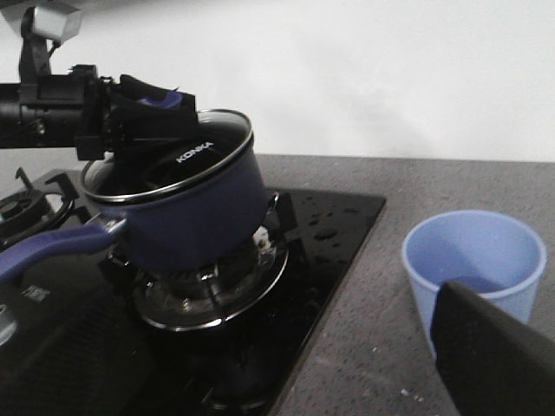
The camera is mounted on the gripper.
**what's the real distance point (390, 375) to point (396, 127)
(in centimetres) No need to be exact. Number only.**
35

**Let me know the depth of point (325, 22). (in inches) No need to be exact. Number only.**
21

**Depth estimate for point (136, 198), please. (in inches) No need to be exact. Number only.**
14

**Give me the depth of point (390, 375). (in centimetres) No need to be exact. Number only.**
33

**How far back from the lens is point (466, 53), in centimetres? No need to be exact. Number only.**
48

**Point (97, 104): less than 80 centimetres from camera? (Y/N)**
Y

